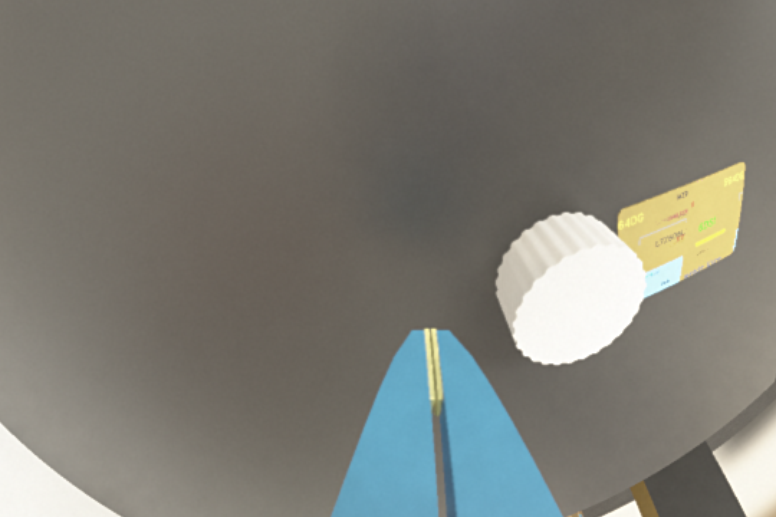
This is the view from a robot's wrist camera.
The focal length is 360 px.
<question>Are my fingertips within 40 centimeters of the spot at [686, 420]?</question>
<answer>yes</answer>
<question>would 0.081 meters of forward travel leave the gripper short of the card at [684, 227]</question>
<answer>no</answer>
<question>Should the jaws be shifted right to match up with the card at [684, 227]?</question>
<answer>yes</answer>
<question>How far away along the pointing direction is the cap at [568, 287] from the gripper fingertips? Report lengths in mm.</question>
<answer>around 8 millimeters</answer>
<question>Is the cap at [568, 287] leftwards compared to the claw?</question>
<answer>no</answer>
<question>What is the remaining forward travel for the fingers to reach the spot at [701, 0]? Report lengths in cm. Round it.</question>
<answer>around 4 centimeters</answer>
